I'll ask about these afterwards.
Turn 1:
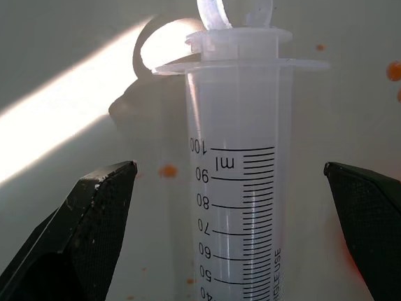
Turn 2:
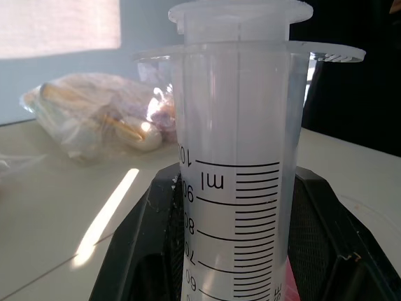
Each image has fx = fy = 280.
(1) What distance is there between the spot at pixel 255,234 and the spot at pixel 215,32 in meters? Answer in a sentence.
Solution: The distance separating the spot at pixel 255,234 and the spot at pixel 215,32 is roughly 0.056 m.
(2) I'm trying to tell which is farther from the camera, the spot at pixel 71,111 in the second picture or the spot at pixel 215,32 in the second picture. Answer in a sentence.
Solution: Of the pair the spot at pixel 71,111 in the second picture and the spot at pixel 215,32 in the second picture, the one farther out is the spot at pixel 71,111 in the second picture.
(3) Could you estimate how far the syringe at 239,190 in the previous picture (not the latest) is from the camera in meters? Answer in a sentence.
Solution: The camera is separated from the syringe at 239,190 in the previous picture (not the latest) by 0.094 m.
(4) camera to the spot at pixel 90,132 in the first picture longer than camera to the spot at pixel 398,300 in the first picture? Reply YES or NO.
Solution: YES.
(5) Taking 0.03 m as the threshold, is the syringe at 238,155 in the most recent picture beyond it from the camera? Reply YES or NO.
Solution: YES.
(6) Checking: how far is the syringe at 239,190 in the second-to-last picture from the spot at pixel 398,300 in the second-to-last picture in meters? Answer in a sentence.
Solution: The syringe at 239,190 in the second-to-last picture and the spot at pixel 398,300 in the second-to-last picture sit about 0.051 m from each other.
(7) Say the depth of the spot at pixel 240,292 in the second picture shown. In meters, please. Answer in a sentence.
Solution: The distance from the camera to the spot at pixel 240,292 in the second picture shown comes out to 0.082 m.
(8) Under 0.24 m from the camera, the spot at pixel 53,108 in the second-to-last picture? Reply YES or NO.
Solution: YES.
